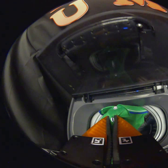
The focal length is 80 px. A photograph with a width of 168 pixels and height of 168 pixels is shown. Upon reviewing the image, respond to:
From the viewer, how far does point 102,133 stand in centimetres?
7.6

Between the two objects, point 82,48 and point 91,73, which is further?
point 91,73

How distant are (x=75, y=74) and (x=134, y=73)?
194mm

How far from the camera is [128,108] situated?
12.2 cm

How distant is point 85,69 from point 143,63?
168 millimetres

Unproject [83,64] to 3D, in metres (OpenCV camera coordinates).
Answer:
(-0.003, -0.062, 0.212)

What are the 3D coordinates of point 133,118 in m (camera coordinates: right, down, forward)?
(0.085, 0.078, 0.104)

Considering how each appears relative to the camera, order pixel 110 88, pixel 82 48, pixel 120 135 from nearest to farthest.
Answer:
1. pixel 120 135
2. pixel 82 48
3. pixel 110 88

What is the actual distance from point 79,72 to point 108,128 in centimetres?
20.1

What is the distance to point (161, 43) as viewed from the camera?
3.09 inches

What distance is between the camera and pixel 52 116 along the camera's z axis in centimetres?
48.2

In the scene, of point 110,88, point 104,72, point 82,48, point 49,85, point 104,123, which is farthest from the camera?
point 49,85

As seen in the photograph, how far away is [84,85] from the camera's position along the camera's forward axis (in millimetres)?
293

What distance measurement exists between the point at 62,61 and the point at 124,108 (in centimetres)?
22.2

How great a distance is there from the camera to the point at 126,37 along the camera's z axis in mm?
110

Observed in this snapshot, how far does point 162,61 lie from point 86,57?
0.219m

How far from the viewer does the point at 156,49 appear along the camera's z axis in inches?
3.90

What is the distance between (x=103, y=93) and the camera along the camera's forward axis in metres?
0.283

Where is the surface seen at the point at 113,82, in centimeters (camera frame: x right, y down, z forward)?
(9.9, -0.5, 23.9)

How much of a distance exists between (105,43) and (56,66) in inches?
7.16

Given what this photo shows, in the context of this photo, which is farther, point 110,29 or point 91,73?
point 91,73

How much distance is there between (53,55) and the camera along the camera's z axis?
0.209 m

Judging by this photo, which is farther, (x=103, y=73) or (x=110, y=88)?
(x=110, y=88)
